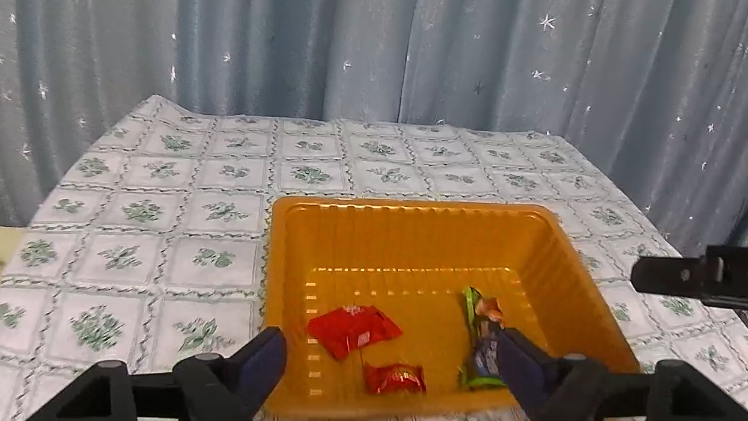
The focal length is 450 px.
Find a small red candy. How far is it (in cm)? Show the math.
Location: (396, 379)
Edge pixels: (364, 379), (424, 377)
Apparent size = √((424 − 364)² + (379 − 377)²) = 60 px
Actual size ≈ 4.5 cm
Distance from the camera = focal length × actual size ÷ apparent size = 450 × 4.5 ÷ 60 = 33.8 cm
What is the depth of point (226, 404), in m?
0.076
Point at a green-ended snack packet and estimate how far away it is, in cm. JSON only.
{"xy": [481, 336], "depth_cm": 36.2}
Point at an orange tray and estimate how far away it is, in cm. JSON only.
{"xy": [285, 291], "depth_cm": 31.8}
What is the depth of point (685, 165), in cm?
107.6
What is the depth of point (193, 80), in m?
0.680
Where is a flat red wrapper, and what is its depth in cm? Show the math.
Location: (354, 330)
Edge pixels: (318, 342), (386, 315)
Apparent size = √((386 − 318)² + (342 − 315)²) = 73 px
Actual size ≈ 5.9 cm
Distance from the camera = focal length × actual size ÷ apparent size = 450 × 5.9 ÷ 73 = 36.4 cm
